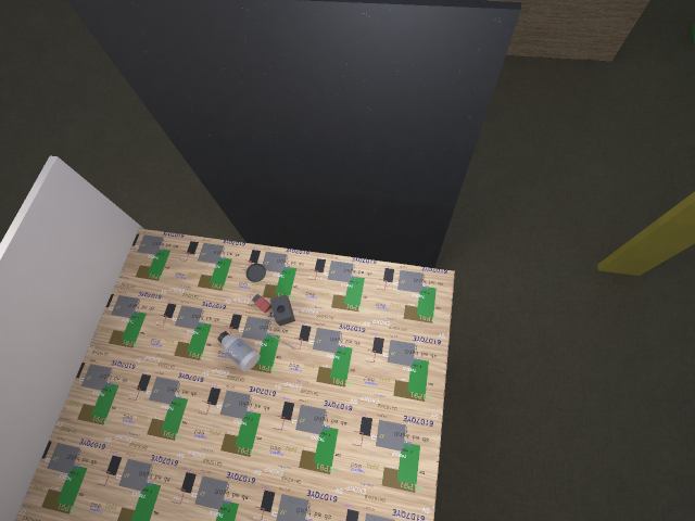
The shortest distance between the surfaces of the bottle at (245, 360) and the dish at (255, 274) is 0.15 metres.
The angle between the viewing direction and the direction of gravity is 23°.
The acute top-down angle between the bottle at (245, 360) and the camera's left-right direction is 39°.
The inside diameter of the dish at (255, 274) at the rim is 0.05 metres.
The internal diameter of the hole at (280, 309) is 0.02 metres.
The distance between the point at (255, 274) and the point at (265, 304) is 0.10 metres.
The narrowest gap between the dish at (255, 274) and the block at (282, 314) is 0.08 metres.
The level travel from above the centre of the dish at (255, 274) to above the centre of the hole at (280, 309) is 0.15 metres.
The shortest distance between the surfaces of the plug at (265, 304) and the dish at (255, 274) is 0.04 metres.
